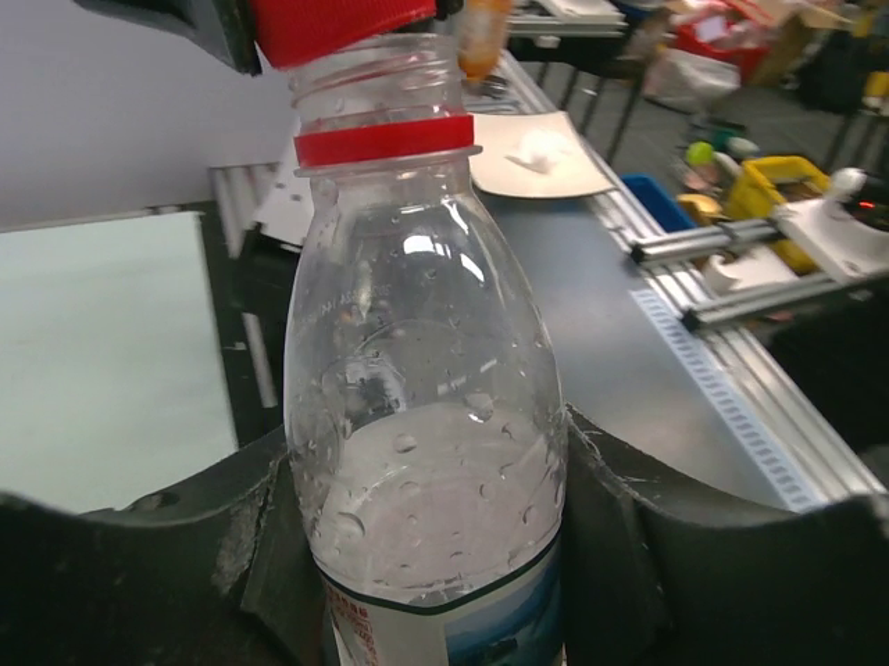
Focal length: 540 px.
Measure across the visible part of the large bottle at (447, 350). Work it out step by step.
Physical size ≈ 4.9 cm
Opposite edges: (286, 350), (550, 350)
Size in pixels = 550 - 286 = 264 px
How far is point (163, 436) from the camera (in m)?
0.492
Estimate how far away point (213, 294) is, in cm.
60.3
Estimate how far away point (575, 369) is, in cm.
61.8
